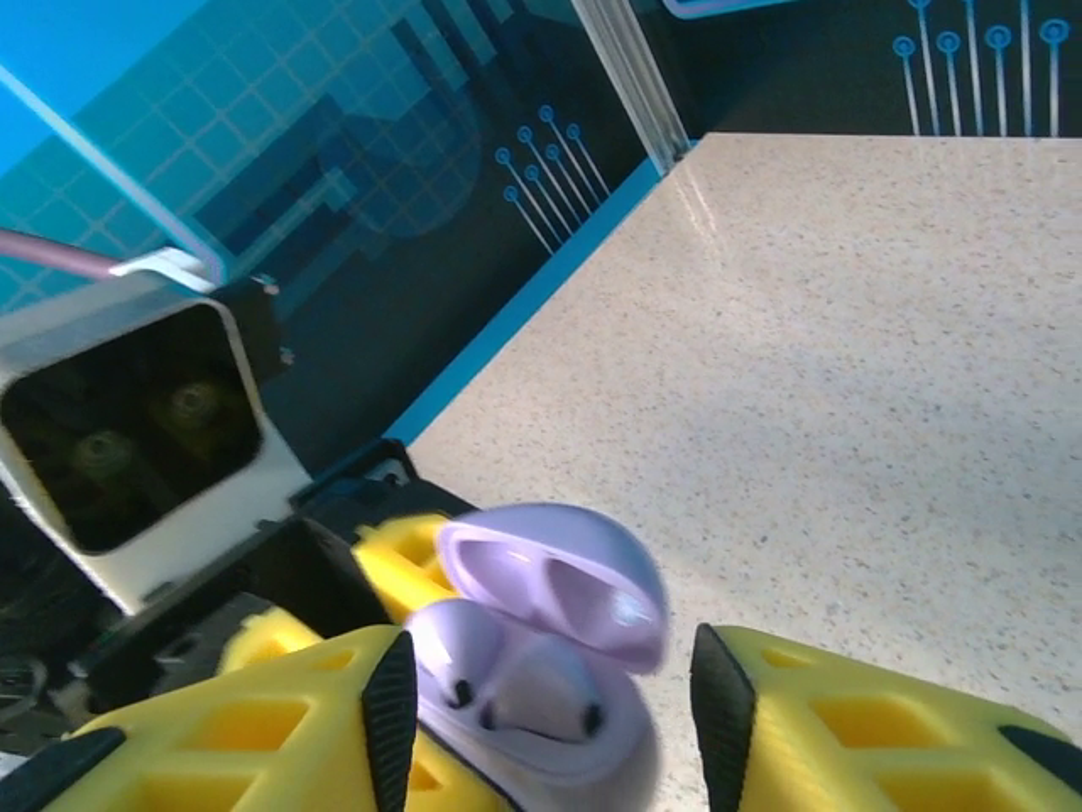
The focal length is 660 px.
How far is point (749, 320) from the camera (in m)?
0.57
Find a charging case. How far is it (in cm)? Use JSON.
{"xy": [568, 584], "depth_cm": 10.8}
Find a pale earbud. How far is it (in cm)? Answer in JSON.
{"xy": [457, 633], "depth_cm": 10.3}
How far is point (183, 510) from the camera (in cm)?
14.1
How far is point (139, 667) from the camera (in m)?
0.14
